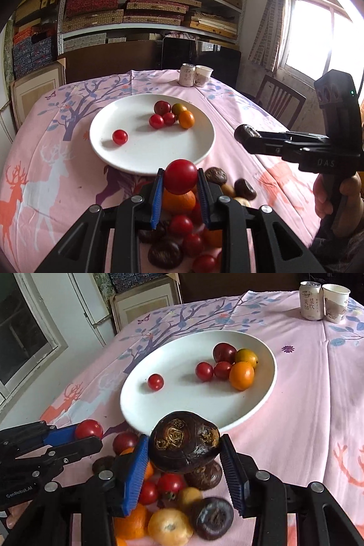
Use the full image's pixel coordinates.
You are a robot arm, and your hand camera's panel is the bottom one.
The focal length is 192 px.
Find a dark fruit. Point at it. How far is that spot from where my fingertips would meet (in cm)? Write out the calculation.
Where the fingertips would meet: pixel (187, 443), depth ≈ 12.9 cm
Dark fruit: pixel (185, 441), depth ≈ 11.3 cm
Forward = object depth − fingertip depth = 11.3 − 12.9 = -1.6 cm
Right of the fingertips ≈ -0.1 cm
Down from the fingertips ≈ -0.6 cm
Straight-line distance = √(forward² + right² + down²) = √((-1.6)² + (-0.1)² + (-0.6)²) = 1.7 cm
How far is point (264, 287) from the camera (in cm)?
99.4
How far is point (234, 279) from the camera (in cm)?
104.0
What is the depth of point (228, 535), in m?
0.142
